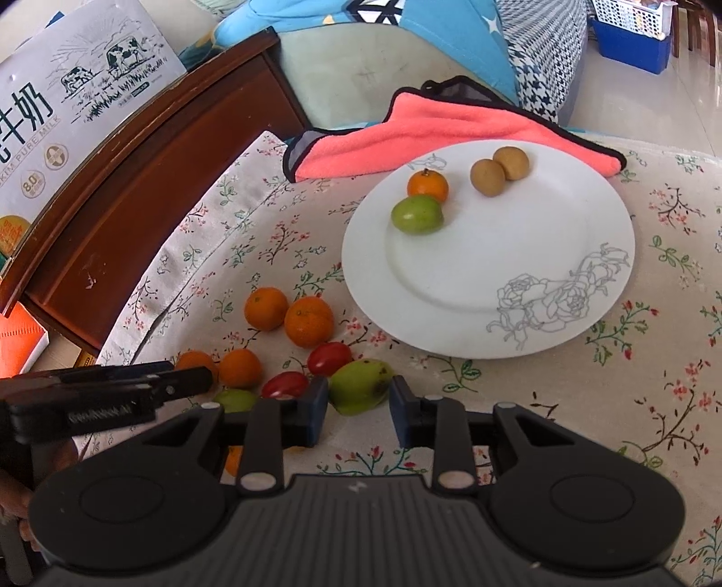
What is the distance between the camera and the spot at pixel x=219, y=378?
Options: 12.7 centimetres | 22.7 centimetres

22.7 centimetres

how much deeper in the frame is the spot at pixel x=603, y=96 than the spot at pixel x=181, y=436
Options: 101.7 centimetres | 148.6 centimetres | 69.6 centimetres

69.6 centimetres

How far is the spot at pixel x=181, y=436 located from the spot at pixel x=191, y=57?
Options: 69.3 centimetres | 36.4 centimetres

69.3 centimetres

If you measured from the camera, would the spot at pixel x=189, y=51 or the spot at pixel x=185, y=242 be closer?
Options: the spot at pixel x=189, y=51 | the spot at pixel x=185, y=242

the spot at pixel x=185, y=242

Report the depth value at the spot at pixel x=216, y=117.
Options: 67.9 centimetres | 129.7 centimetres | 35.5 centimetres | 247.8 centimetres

35.5 centimetres

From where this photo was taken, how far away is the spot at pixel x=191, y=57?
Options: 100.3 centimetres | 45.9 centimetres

45.9 centimetres

